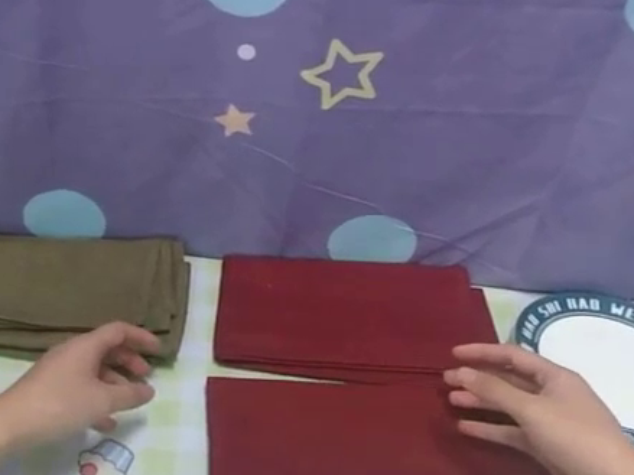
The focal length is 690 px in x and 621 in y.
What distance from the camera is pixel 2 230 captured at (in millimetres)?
669

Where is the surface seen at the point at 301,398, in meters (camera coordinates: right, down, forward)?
(-0.015, 0.147, 0.585)

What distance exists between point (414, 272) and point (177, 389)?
0.264 meters

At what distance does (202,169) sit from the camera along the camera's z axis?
2.090 feet

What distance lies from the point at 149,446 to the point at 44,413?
0.128 m

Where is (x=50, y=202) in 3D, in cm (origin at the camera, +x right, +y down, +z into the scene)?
(-26.4, -3.7, 65.1)

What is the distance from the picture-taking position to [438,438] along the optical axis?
0.579m

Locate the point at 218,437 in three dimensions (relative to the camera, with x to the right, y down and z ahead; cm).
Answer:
(-7.7, 17.3, 54.7)

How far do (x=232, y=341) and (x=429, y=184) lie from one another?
24.0cm

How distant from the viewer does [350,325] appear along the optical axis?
0.641 meters

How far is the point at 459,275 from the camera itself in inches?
27.85

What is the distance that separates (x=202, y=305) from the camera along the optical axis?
2.155 feet

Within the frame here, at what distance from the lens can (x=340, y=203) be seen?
671mm

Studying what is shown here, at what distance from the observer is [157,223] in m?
0.674

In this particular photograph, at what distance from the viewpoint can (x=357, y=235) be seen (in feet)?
2.297

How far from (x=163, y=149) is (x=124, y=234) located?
11.9cm
